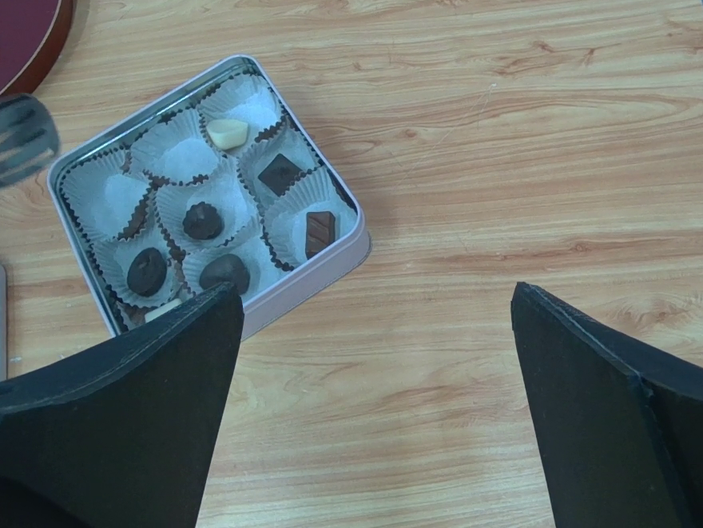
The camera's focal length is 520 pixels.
**Question:** Using depth, how far is the tin at (345,253) from the plate at (17,65)? No need to be exact.
**Answer:** 39 cm.

**Question:** Not the length, the width: how wide is the tin? No need to be exact.
**Answer:** 19 cm.

**Question:** Range to the plate? No need to be exact.
**Answer:** 49 cm.

**Question:** Can you tell how far the tin is from the camera? No need to be exact.
**Answer:** 36 cm.

